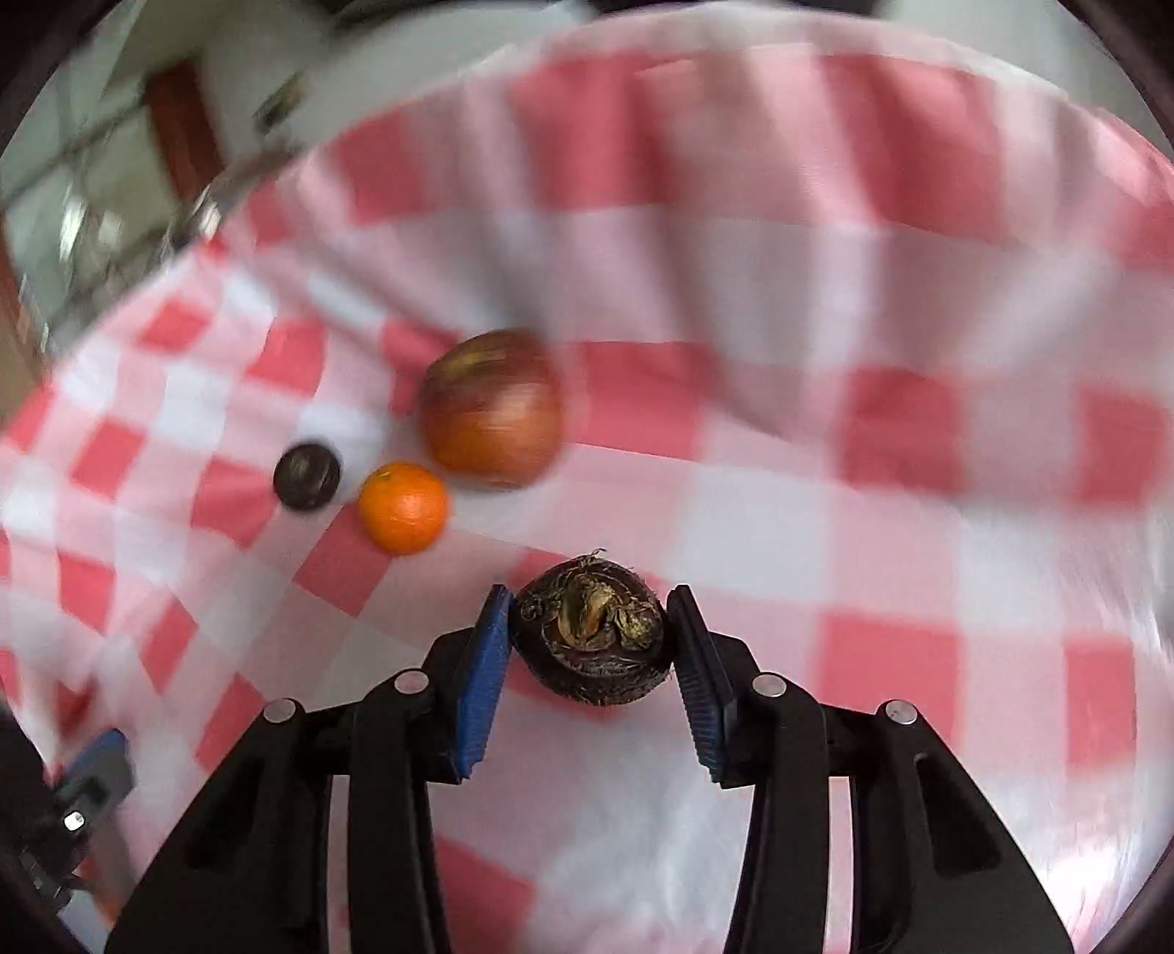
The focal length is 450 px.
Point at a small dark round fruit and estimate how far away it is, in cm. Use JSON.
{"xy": [307, 474], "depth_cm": 20.8}
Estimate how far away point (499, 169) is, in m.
0.130
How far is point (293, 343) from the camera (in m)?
0.237
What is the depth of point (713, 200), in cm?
11.4
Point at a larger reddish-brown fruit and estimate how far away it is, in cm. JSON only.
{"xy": [491, 406], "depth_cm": 16.5}
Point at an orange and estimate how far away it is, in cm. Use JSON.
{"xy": [403, 505], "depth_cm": 16.3}
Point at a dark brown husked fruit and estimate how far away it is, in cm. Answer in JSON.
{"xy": [593, 634], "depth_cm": 10.0}
